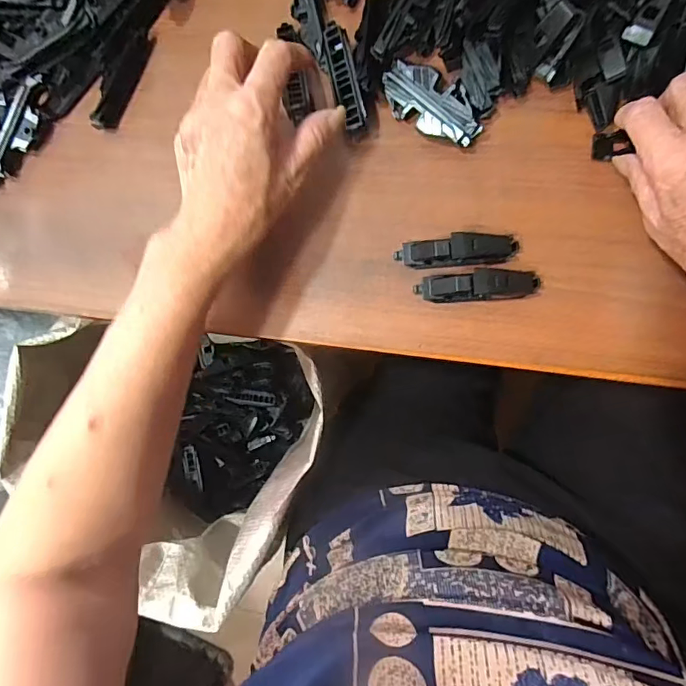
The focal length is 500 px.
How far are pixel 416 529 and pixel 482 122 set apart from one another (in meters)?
0.298

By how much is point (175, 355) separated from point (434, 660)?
0.214 m

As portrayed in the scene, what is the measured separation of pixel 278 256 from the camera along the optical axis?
36.9 centimetres

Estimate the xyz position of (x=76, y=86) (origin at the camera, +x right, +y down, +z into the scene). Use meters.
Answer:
(-0.211, -0.203, 0.395)

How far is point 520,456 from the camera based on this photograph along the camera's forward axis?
50.2 cm

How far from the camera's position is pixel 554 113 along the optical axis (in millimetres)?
355

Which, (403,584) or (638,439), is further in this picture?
(638,439)

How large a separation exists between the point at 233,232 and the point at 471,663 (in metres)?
0.264

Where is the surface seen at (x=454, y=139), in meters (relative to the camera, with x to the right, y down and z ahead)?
(0.077, -0.141, 0.346)

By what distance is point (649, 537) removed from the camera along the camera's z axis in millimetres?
415

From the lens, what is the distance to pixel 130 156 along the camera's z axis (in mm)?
389

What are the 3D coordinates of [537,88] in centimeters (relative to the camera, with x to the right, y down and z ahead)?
(13.9, -18.2, 35.6)

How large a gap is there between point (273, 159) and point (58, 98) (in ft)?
0.744

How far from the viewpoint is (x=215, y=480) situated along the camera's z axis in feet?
2.154

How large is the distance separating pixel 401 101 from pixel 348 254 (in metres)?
0.114

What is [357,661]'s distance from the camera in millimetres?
251

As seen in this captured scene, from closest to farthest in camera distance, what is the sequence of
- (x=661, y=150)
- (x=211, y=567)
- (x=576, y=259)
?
1. (x=661, y=150)
2. (x=576, y=259)
3. (x=211, y=567)

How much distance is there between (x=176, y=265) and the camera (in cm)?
28.4

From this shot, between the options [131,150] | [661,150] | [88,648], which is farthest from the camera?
[131,150]

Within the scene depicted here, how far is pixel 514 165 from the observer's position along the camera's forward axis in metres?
0.354

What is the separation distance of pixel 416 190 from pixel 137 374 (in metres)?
0.225

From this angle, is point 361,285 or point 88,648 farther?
point 361,285

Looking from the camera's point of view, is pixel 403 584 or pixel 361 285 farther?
pixel 361 285
